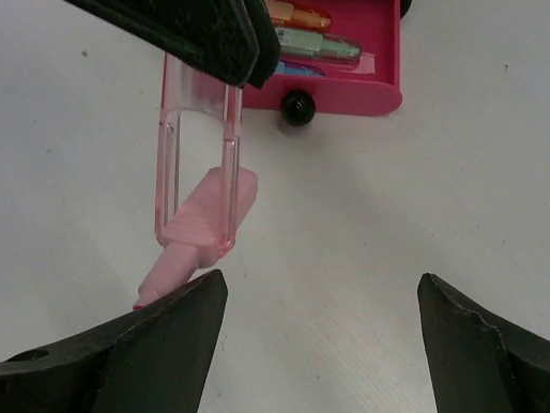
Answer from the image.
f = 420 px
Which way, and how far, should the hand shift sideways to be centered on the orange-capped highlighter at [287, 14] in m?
left 0.044
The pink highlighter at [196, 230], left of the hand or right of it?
left
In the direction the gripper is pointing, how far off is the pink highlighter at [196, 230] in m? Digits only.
0.006
